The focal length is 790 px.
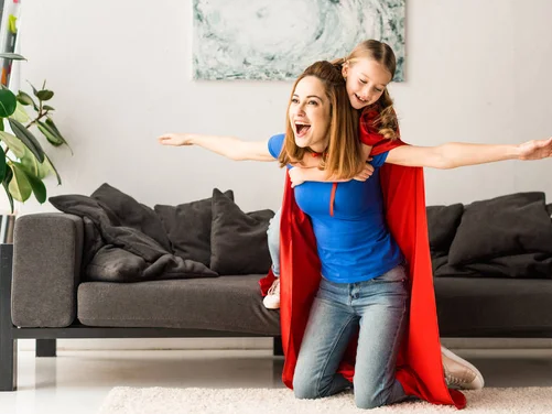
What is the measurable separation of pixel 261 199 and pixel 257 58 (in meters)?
0.77

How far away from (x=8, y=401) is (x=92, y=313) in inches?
18.0

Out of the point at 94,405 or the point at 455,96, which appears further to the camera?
the point at 455,96

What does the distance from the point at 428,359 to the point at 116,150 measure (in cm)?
220

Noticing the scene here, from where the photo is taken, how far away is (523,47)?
14.4ft

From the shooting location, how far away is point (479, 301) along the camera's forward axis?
10.7ft

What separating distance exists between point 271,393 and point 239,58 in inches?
77.6

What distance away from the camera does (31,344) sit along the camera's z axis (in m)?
4.23

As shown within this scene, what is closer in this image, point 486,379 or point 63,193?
point 486,379

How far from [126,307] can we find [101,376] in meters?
0.59

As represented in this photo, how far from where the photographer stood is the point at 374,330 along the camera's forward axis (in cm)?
283

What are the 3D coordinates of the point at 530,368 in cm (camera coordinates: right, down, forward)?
(124, 79, 384)

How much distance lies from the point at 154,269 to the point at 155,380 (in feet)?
1.79

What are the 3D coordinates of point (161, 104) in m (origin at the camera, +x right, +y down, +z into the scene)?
(-0.62, -0.56, 4.32)

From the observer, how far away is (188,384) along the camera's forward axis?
11.3 ft

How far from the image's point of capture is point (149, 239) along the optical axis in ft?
11.9

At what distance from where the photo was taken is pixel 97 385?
11.1 ft

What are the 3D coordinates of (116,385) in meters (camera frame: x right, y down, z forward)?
(-0.68, 0.76, 3.36)

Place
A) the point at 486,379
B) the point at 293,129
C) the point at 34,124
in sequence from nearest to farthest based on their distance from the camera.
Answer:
the point at 293,129, the point at 486,379, the point at 34,124

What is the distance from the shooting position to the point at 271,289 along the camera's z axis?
3159 mm

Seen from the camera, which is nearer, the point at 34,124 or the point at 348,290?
the point at 348,290

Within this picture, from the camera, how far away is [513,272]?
3664mm

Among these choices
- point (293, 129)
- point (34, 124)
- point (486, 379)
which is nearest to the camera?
point (293, 129)
